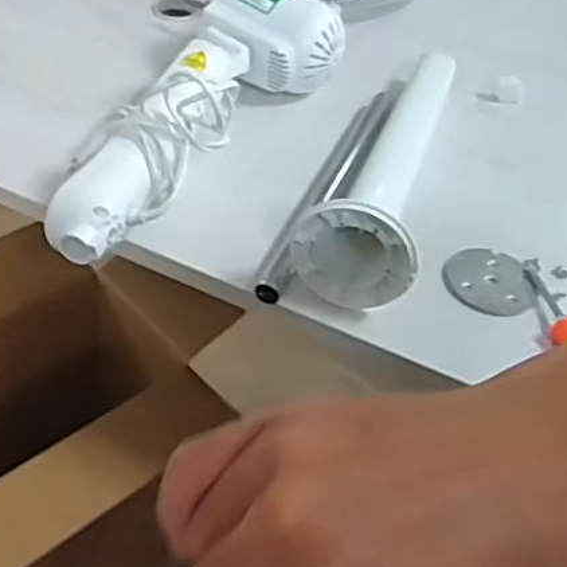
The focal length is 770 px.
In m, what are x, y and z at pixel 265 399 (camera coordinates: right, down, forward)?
(-0.026, 0.141, 0.938)

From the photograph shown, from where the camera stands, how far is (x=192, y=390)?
956mm

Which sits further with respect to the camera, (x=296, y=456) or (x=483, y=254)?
(x=483, y=254)

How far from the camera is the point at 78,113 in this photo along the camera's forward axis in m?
1.039

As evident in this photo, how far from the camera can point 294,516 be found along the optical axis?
6.94 inches

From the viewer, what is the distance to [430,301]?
29.07 inches

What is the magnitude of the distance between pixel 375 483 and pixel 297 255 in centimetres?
51.7

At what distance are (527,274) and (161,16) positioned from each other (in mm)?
602

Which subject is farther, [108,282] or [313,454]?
[108,282]

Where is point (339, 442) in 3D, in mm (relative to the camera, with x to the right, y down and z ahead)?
(13, 39, 193)

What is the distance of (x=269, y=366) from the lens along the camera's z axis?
36.91 inches

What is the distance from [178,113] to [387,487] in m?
0.567

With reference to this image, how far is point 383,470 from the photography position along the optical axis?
19.1cm

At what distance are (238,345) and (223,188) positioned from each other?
0.660 feet

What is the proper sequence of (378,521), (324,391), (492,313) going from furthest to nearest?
(324,391)
(492,313)
(378,521)

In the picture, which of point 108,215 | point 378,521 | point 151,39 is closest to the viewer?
point 378,521

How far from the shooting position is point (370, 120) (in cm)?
88.8

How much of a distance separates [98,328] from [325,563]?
40.03 inches

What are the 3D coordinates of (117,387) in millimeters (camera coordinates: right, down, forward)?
(-261, 162, 1169)

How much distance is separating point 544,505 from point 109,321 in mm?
1004

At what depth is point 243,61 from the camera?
0.891 m

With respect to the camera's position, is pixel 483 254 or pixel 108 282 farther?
pixel 108 282

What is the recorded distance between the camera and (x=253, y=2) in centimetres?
89.4
